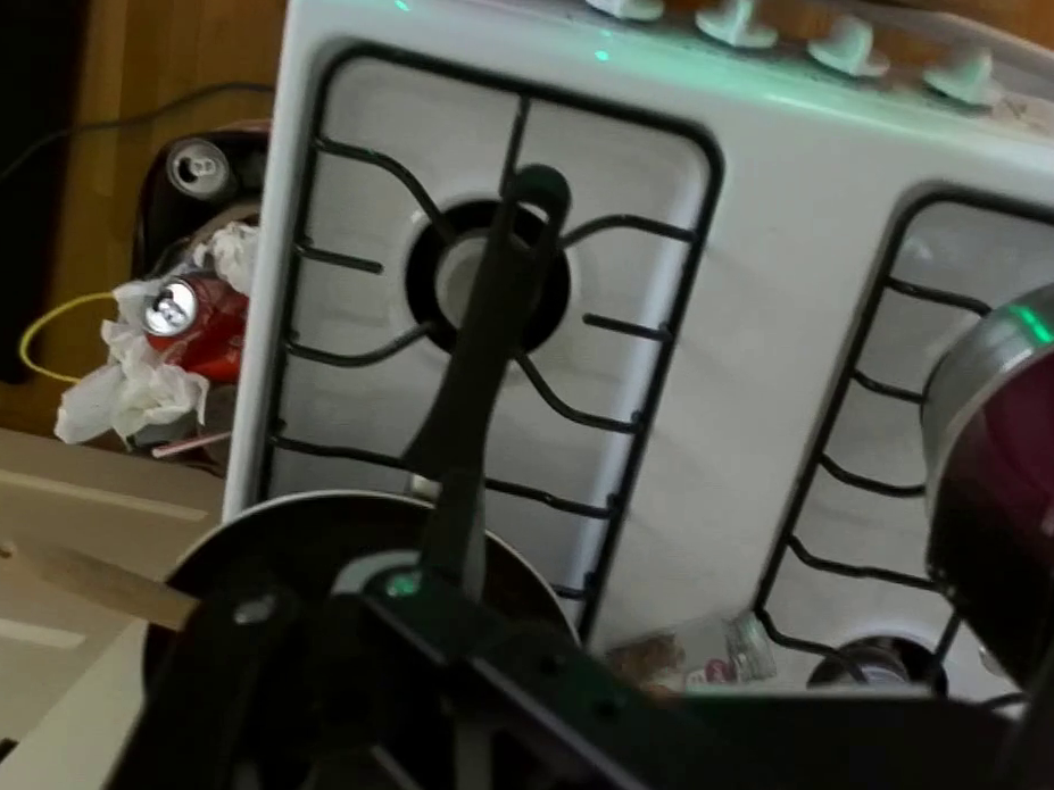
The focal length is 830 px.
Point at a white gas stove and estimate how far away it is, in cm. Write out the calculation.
Location: (820, 208)
Opposite edges: (715, 613), (789, 45)
Span in pixels = sqrt((789 - 715)^2 + (613 - 45)^2) = 573 px
Real span ≈ 35.6 cm
Distance = focal length * real span / span in pixels = 830 * 35.6 / 573 = 51.6 cm
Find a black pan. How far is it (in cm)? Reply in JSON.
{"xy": [299, 535], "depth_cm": 47.7}
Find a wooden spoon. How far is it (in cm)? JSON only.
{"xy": [77, 572], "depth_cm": 44.1}
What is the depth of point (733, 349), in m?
0.50
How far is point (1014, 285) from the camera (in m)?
0.50
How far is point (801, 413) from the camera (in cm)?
50.9
